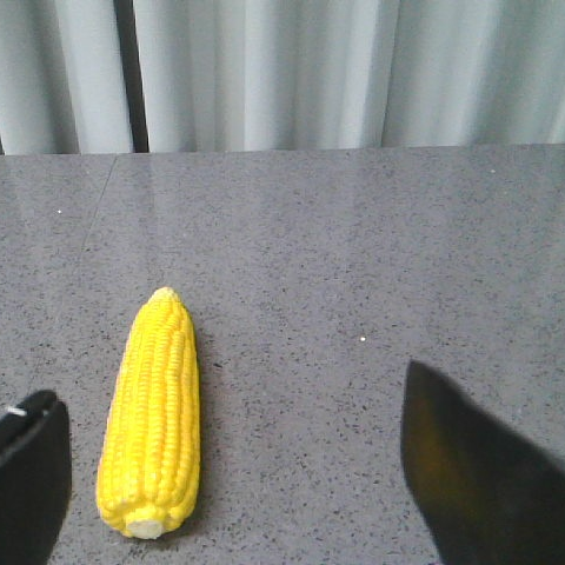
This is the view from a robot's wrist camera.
Tell me the width of the corn in the real world. Measure in centimetres. Digits only.
4.9
